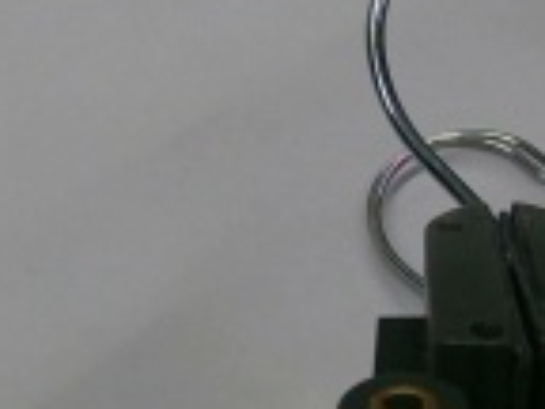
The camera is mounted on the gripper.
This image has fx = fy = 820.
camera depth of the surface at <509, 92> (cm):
22
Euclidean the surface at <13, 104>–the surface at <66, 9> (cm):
4
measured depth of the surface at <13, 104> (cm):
23
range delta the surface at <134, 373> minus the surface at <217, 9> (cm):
-6
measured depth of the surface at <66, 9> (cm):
25
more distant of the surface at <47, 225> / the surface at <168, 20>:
surface at <168, 20>
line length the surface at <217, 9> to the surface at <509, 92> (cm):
9
